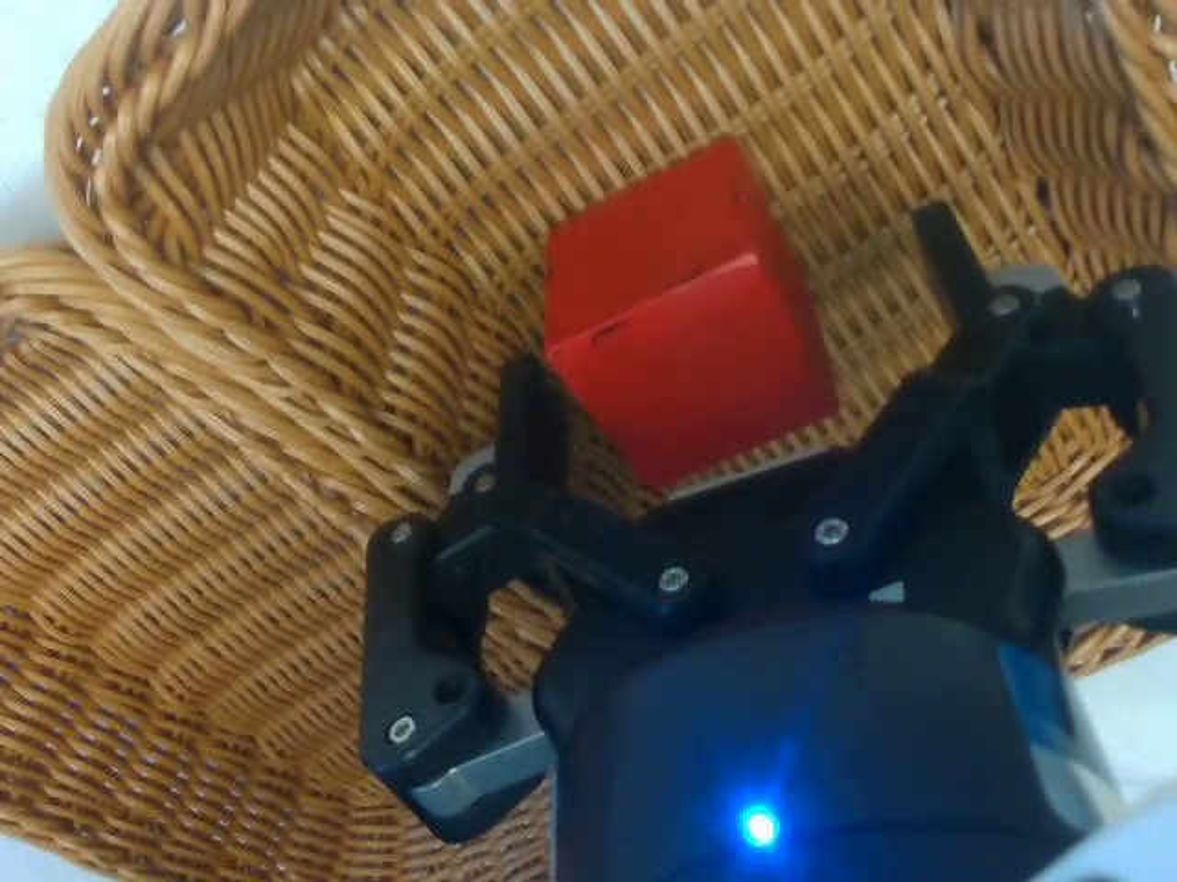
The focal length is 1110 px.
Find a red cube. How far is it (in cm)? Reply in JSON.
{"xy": [685, 339], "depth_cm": 23.5}
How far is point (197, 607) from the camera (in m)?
0.370
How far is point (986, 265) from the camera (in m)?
0.291
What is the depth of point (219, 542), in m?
0.351
